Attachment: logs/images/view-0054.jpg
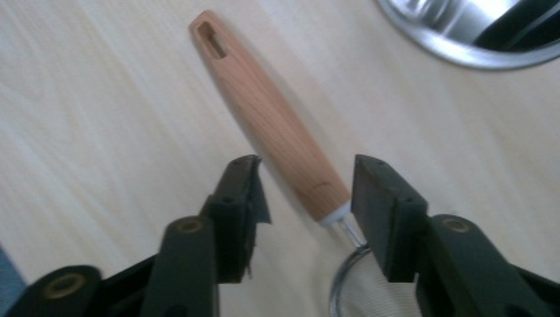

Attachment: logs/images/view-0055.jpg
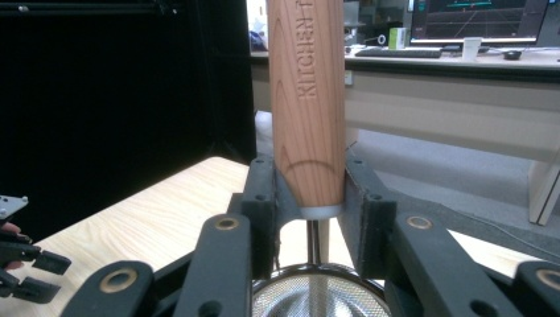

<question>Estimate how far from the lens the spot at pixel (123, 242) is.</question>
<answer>48 cm</answer>
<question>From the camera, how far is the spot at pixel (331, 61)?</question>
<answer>9 cm</answer>
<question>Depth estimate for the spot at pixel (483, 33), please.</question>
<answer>142 cm</answer>
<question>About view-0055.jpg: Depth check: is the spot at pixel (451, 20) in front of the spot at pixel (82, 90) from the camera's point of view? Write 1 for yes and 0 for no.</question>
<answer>0</answer>
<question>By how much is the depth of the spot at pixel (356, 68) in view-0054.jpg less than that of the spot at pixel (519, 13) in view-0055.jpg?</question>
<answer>116 cm</answer>
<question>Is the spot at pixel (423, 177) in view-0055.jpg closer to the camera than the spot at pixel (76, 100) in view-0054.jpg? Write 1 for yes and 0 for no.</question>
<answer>0</answer>
